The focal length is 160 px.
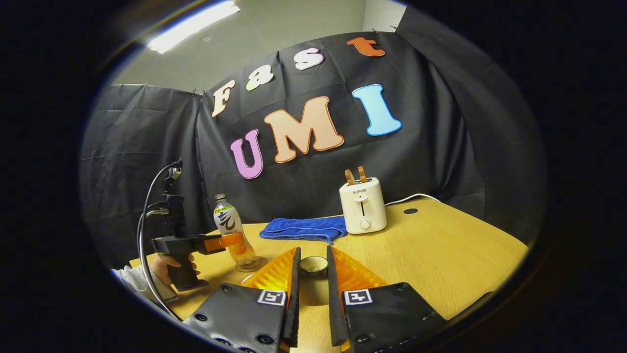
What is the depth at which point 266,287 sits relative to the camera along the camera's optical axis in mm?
68

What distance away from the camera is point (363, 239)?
0.394 metres

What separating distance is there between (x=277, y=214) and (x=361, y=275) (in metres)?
0.807

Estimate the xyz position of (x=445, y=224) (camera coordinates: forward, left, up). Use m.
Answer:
(0.303, -0.354, -0.134)

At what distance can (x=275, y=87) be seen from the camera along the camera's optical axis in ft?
2.770

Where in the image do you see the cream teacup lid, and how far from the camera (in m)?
[313,267], 0.113 m

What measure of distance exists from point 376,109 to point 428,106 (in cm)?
26.6

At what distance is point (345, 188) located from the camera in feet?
1.455

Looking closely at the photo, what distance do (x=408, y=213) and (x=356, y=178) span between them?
0.298m

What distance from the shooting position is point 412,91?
52.6cm

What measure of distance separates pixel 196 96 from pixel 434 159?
6.922ft

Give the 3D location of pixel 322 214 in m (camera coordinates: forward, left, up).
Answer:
(0.786, -0.036, -0.195)

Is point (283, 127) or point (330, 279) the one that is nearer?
point (330, 279)

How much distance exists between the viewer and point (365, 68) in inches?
25.88

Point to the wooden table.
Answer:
(441, 255)

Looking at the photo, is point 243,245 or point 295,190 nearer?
point 243,245

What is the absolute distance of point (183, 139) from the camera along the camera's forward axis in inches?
37.59

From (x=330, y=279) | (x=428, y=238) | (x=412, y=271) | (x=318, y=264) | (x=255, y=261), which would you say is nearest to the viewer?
(x=330, y=279)

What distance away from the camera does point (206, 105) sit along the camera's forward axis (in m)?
1.079
